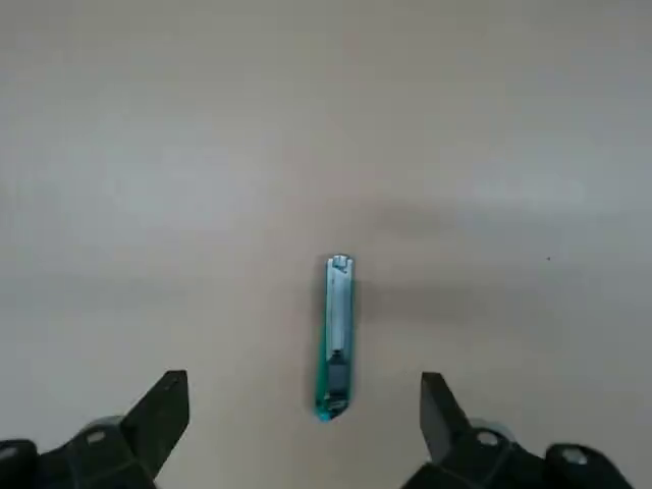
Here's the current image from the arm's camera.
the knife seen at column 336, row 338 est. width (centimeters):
3
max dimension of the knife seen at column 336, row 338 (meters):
0.17
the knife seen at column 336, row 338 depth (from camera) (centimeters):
39
